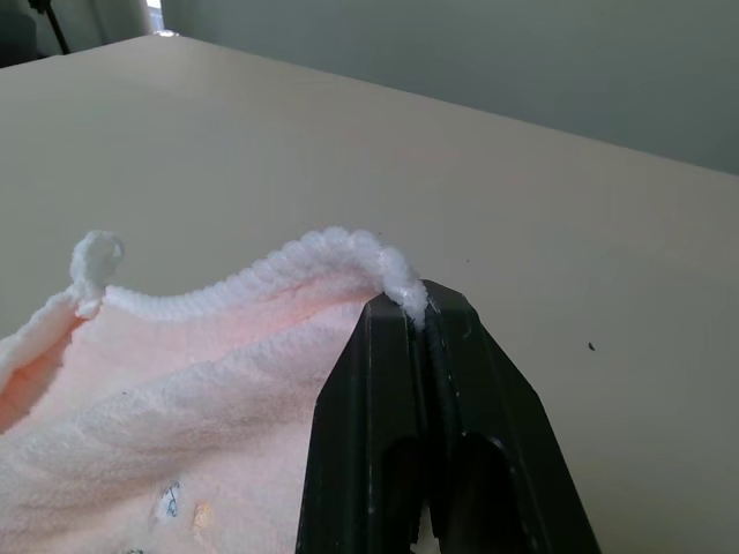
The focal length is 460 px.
So how far away from us is the white edging at pixel (398, 278) in this picture (centimeters)? Roughly is fine. Answer in JSON.
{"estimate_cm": 9}
Find the depth of the spot at (285, 262). Give it in centimeters. Roughly is fine. Answer in JSON.
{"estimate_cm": 10}
I'm checking: the spot at (408, 392) further than 10 centimetres from the camera? Answer in JSON.
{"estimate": false}
Distance from camera to the spot at (154, 491) minus distance to the spot at (329, 290): what is it (centimeters)? Roughly is fine. Answer in JSON.
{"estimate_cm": 2}
The spot at (217, 302) and the spot at (343, 343): which of them is farther from the lens? Answer in JSON.
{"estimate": "spot at (217, 302)"}
